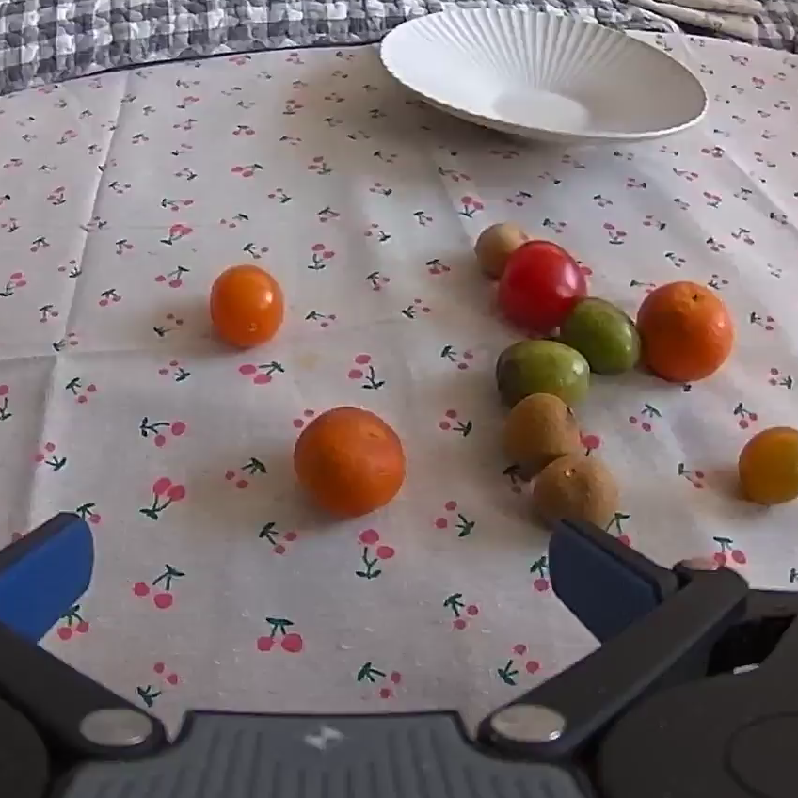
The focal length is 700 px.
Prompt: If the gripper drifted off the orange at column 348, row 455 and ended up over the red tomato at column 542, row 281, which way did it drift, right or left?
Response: Right

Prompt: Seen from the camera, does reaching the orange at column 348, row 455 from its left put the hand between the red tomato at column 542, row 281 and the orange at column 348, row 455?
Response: No

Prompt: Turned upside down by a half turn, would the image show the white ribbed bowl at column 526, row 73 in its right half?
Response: No

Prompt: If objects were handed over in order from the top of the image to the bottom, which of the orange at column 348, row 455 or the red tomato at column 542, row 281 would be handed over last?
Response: The orange

